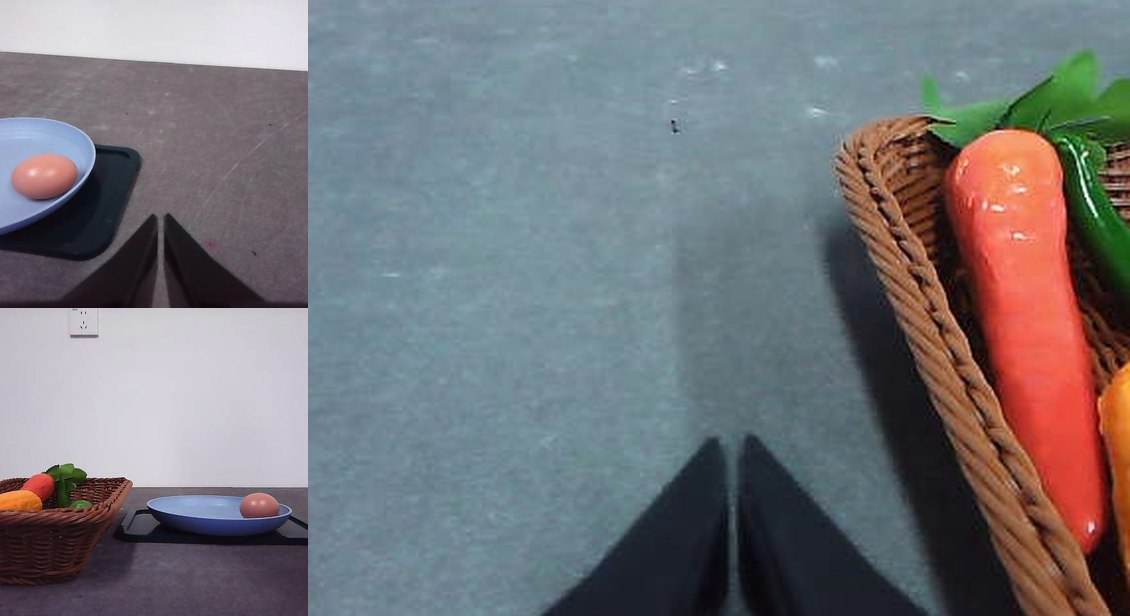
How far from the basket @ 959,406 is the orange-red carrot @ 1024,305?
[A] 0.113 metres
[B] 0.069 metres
B
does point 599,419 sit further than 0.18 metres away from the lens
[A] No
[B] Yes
B
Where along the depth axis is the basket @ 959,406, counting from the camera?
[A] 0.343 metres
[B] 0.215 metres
B
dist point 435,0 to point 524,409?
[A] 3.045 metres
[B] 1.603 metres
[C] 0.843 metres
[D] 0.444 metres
D
